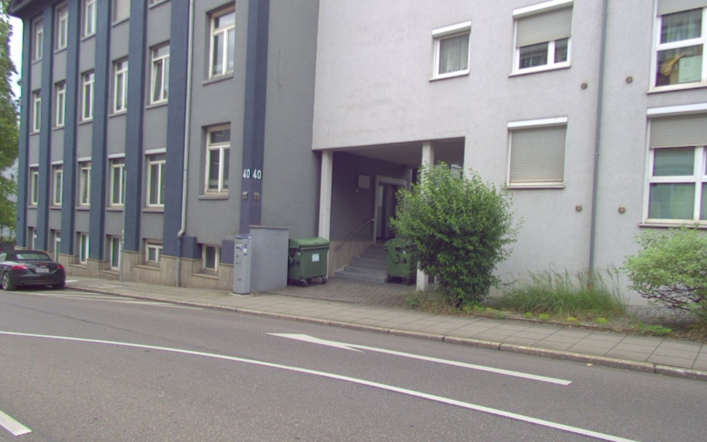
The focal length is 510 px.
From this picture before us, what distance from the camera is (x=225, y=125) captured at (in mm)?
16286

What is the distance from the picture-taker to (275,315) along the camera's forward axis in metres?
10.9

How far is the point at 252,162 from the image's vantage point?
14880 mm

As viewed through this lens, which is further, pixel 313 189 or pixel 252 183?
pixel 313 189

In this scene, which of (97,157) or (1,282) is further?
(97,157)

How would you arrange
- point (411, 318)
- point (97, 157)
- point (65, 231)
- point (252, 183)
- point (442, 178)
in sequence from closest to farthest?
1. point (411, 318)
2. point (442, 178)
3. point (252, 183)
4. point (97, 157)
5. point (65, 231)

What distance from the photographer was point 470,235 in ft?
34.6

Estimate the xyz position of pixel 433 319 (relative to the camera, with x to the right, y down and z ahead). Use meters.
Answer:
(1.58, 1.90, 10.14)

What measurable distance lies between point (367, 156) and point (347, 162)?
100 cm

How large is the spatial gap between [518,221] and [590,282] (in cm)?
293

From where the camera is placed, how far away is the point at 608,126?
37.7 feet

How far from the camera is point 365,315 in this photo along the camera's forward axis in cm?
1065

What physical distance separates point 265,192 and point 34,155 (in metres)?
17.6

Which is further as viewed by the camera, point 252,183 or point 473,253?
point 252,183

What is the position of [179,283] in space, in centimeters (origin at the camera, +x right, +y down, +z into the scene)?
(-591, 205, 1687)

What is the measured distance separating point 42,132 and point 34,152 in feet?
5.36

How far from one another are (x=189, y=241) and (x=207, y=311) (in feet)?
17.4

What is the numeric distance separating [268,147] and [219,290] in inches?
179

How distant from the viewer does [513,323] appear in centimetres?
955

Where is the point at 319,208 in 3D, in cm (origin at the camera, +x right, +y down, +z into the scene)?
(-118, -44, 1740)

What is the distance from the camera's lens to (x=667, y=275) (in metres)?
8.44

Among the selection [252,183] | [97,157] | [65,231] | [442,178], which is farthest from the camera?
[65,231]

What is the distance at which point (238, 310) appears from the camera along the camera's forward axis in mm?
11785
